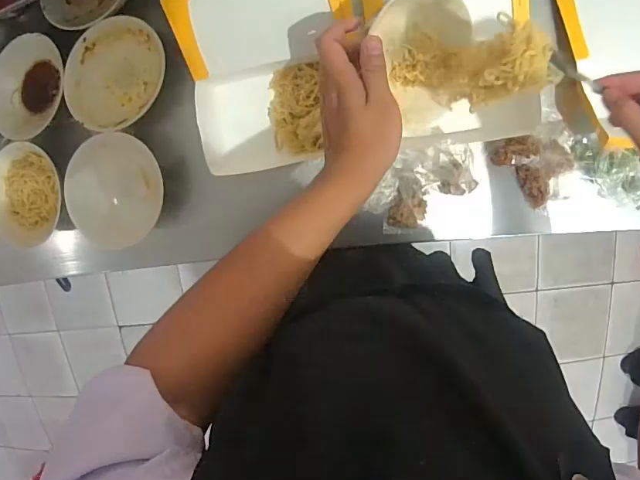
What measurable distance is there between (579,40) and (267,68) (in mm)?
407

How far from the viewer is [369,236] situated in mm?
640

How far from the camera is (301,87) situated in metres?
0.568

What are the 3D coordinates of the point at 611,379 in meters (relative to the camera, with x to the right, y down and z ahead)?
(1.138, 0.531, 1.553)

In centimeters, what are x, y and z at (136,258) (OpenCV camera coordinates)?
(-27.6, 2.2, 67.5)

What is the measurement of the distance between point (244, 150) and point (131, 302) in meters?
1.203

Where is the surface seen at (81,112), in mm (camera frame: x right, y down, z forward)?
(-338, -185, 595)

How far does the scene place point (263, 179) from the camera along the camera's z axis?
2.042ft

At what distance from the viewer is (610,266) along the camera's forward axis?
1431mm

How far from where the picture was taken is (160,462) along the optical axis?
268 mm

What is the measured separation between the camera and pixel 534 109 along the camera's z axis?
0.539 meters

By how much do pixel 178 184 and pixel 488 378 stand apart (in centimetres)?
50.0

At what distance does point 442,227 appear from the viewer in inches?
24.65

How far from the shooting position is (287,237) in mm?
419

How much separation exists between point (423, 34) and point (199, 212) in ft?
1.221

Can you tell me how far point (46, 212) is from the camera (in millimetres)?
632
